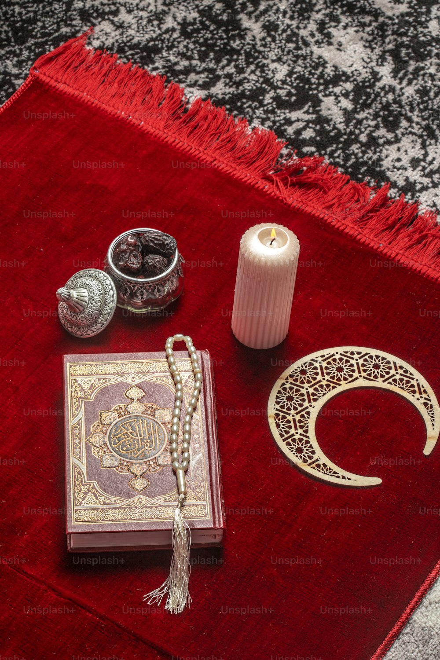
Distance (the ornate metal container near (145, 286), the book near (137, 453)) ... 6.8 in
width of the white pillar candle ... 2.1 in
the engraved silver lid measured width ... 2.7 in
